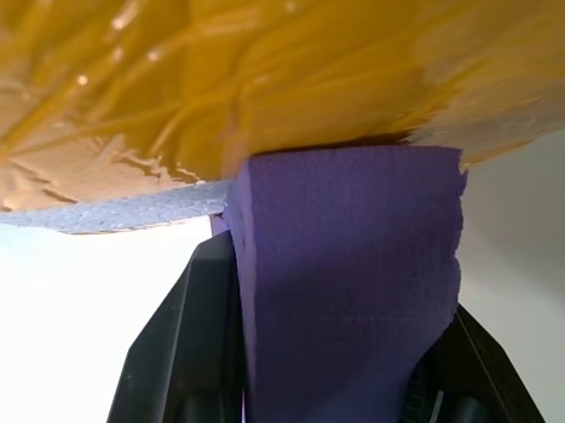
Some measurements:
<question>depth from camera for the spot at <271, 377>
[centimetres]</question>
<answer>approx. 6.4 cm</answer>
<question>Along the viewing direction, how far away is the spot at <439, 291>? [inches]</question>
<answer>approx. 2.6 in</answer>
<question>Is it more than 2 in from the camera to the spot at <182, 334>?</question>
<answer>yes</answer>
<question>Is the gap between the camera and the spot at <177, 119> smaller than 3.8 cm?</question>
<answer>no</answer>
